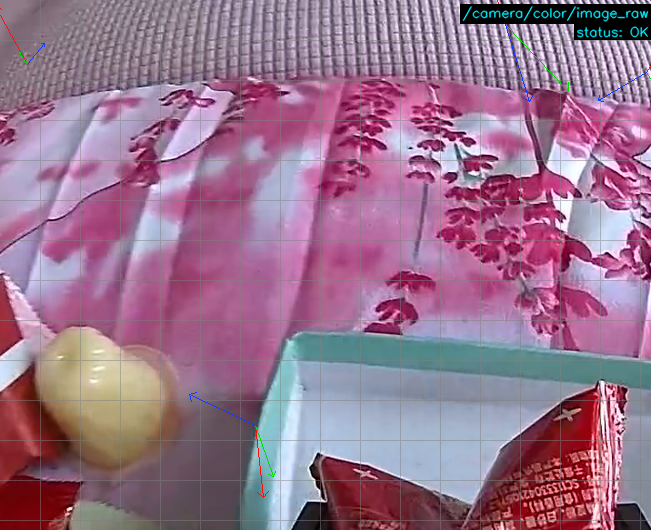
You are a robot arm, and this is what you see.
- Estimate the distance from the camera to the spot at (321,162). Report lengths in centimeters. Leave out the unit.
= 23.3
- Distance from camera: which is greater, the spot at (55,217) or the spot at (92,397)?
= spot at (55,217)
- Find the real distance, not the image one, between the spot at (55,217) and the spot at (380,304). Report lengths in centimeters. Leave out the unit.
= 14.6
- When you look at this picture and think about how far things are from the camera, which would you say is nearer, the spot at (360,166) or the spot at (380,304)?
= spot at (380,304)
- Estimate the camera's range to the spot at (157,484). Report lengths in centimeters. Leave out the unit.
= 15.6
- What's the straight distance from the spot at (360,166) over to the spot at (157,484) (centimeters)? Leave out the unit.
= 14.5
